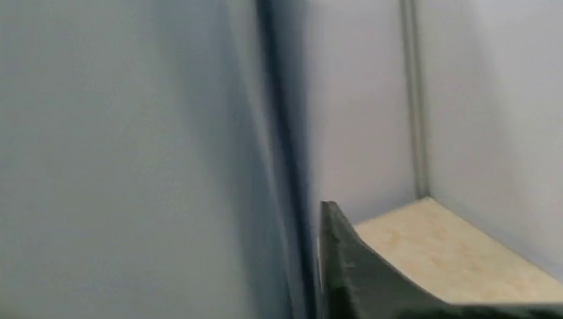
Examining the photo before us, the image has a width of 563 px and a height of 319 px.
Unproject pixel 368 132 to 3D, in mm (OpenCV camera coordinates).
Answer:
(193, -60, 1007)

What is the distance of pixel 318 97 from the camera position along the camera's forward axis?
93.9cm

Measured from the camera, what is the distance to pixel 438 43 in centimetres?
90.6

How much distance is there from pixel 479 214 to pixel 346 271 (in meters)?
0.933

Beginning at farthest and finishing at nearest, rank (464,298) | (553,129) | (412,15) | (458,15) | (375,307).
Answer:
(412,15), (458,15), (464,298), (553,129), (375,307)

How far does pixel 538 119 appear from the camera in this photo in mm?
714

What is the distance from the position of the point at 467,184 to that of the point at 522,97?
258 millimetres

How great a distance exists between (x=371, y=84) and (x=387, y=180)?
0.238m

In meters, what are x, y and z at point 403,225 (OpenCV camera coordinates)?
(0.266, 0.144, 0.987)

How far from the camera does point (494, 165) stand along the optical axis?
33.25 inches

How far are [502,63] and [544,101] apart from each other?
0.101 m

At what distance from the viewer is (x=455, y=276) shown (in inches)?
31.81

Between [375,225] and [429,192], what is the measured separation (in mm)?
180

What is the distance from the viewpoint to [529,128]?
73.5 centimetres

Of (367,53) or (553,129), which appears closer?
(553,129)

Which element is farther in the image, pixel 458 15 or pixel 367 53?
pixel 367 53

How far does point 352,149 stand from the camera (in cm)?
100.7

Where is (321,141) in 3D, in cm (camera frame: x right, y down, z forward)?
(8.7, -3.8, 97.7)

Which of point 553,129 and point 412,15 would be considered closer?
point 553,129

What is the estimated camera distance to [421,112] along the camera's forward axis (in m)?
1.012

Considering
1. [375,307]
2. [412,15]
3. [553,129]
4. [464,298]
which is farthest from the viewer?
[412,15]

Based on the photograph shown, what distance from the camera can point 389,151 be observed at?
3.417 feet

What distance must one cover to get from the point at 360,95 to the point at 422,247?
0.339 m
